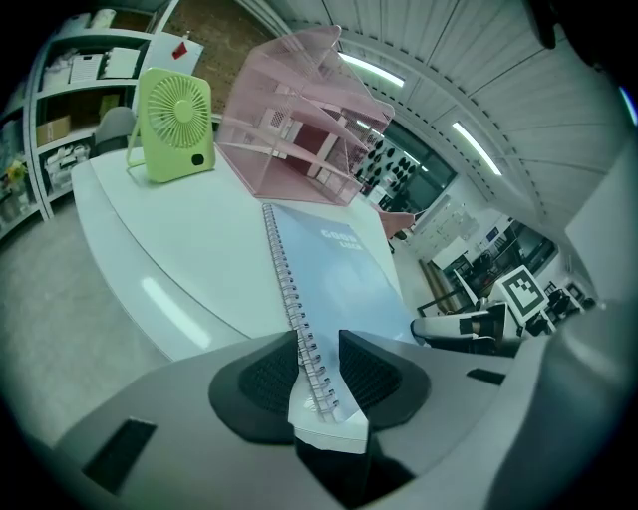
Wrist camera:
Checking the surface at (338,198) against the surface at (452,272), the farther from the camera turns out to be the surface at (452,272).
Of the surface at (441,231) and the surface at (394,277), the lower depth value goes to the surface at (394,277).
The scene depth at the surface at (373,212) is 639 millimetres.
Looking through the camera, the surface at (306,316) is about 122 millimetres away.
